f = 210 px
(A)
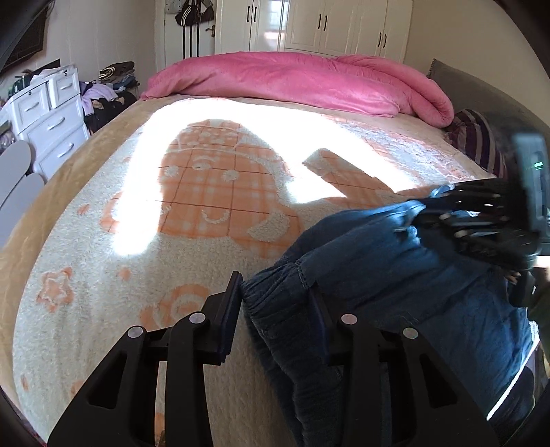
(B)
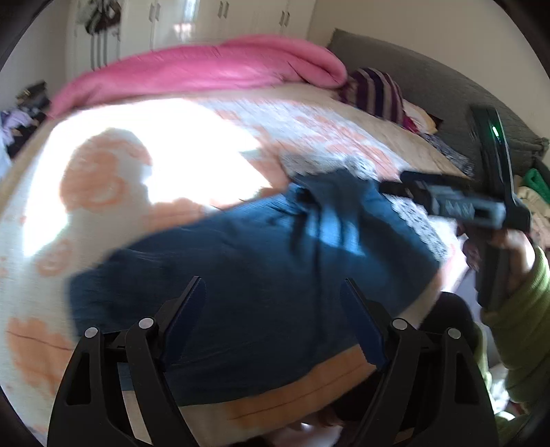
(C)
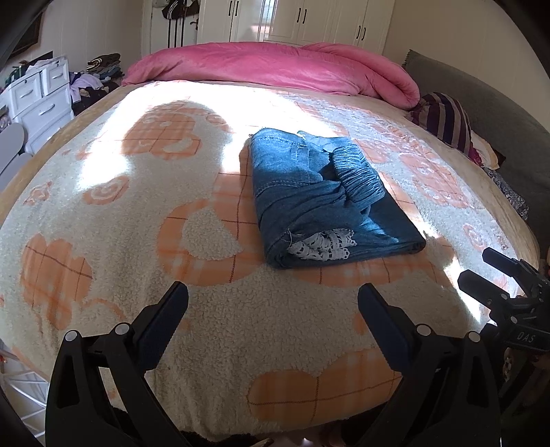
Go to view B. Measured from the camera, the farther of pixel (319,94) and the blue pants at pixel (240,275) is pixel (319,94).
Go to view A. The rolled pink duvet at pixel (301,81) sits 58.1 cm from the camera.
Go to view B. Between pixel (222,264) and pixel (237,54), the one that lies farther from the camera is pixel (237,54).
